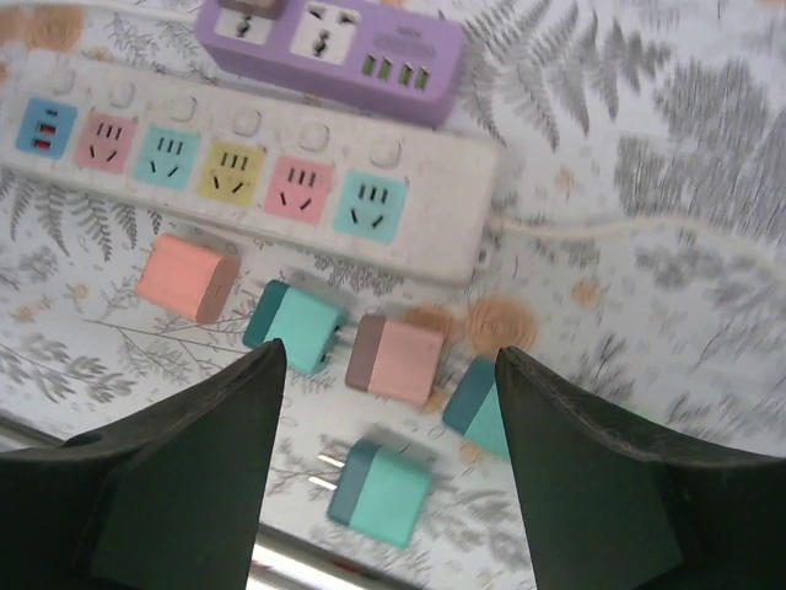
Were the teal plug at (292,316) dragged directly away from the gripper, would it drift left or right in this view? Left
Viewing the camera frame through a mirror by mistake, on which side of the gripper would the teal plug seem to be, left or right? Right
